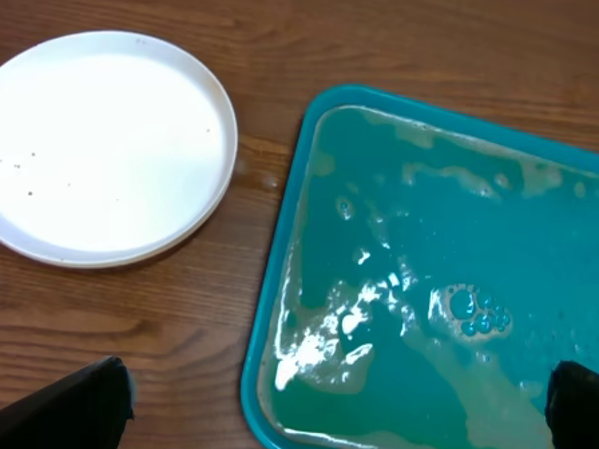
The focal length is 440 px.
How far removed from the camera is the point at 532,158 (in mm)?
398

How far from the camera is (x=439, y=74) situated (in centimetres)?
42.5

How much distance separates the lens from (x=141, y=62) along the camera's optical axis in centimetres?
36.0

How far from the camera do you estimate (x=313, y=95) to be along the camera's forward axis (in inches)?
15.54

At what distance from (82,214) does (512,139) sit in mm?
370

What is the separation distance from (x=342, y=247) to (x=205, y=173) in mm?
122

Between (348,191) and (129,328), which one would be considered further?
(348,191)

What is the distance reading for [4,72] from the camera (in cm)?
33.6

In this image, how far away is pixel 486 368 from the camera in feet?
1.058

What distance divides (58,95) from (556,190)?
0.436 m

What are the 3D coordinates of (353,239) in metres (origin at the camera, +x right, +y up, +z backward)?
(0.044, -0.012, -0.346)

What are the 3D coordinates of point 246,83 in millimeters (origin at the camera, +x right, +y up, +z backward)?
(-46, 124, -389)

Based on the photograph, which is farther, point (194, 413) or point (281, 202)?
point (281, 202)

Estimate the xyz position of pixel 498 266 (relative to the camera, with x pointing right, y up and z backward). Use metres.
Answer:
(0.169, -0.036, -0.355)

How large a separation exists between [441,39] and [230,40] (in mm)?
217

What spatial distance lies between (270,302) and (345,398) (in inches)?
3.38

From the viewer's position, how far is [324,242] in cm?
34.2

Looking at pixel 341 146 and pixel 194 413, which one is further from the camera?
pixel 341 146

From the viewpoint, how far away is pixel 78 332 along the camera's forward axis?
0.981 ft

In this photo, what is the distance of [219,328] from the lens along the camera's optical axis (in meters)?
0.311

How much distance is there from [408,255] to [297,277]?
9.3 centimetres
